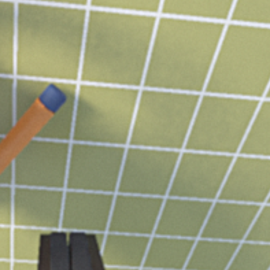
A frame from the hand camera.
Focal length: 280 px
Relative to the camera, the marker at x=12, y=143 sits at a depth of 0.141 meters.
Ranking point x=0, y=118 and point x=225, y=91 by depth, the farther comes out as point x=225, y=91.
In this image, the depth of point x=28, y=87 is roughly 0.145 meters.
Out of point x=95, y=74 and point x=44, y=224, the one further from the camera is point x=44, y=224.
